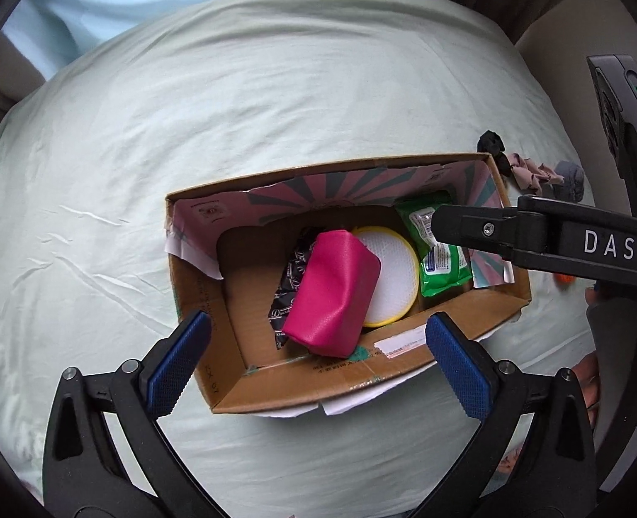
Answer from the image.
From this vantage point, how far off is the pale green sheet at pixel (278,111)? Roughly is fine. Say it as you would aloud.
Three hundred two millimetres.
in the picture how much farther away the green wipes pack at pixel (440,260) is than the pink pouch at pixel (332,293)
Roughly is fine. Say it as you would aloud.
Forty-seven millimetres.
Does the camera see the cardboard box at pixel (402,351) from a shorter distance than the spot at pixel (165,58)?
Yes.
